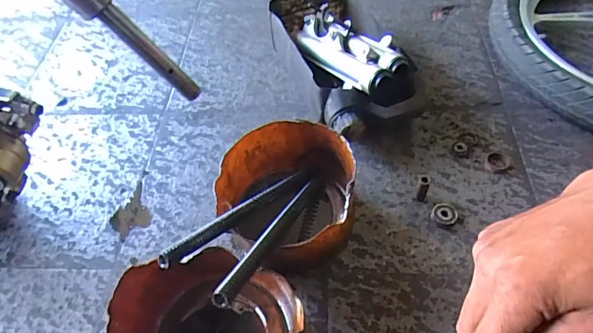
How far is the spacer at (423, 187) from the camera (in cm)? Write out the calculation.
Edges: (425, 175), (420, 202)
Physical size ≈ 3.8 cm
Size in pixels = √((425 - 420)² + (202 - 175)²) = 27 px
Focal length ≈ 430 px
Depth = focal length × physical size / size in pixels = 430 × 3.8 / 27 = 60.5 cm
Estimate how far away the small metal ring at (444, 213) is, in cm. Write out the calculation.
Edges: (430, 214), (458, 214)
Physical size ≈ 4.0 cm
Size in pixels = 458 - 430 = 28 px
Depth = focal length × physical size / size in pixels = 430 × 4.0 / 28 = 61.4 cm
